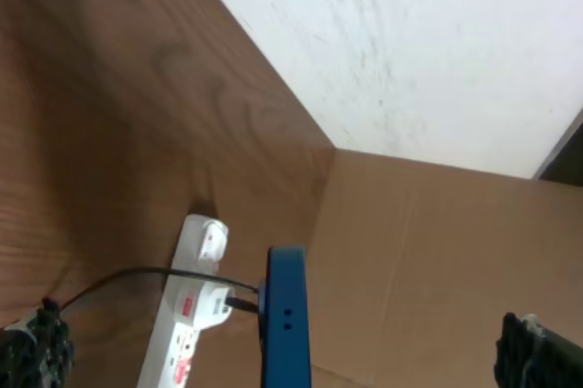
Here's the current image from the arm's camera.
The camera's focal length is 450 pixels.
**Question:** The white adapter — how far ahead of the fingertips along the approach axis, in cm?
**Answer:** About 25.3 cm

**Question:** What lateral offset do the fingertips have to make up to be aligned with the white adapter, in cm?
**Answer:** Left 9.0 cm

